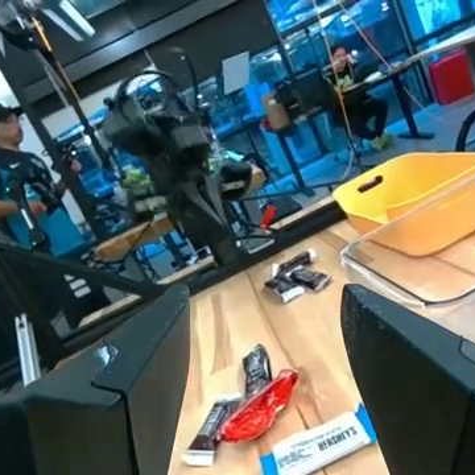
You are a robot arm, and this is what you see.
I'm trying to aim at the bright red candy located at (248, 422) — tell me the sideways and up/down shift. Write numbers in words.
left zero centimetres, down twenty-two centimetres
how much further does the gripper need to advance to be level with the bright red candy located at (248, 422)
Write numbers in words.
nineteen centimetres
